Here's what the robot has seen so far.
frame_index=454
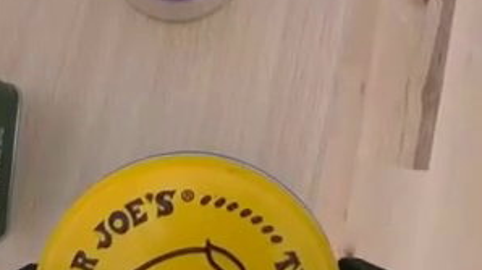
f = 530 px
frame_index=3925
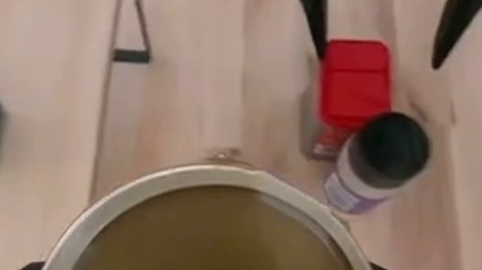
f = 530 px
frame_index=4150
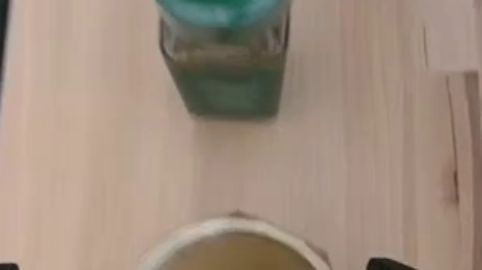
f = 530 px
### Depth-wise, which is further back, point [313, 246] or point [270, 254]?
point [313, 246]

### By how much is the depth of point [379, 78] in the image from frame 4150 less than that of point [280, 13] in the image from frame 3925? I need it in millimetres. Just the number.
247

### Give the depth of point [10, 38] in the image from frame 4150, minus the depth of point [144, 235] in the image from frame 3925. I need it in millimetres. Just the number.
184

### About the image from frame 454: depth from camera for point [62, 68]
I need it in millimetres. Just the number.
185

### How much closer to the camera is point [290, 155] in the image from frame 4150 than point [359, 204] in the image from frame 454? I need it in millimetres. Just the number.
88

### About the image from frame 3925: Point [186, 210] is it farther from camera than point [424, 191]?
no

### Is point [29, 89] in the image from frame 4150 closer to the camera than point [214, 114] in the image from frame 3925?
yes

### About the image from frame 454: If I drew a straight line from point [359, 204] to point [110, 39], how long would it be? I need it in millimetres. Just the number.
205

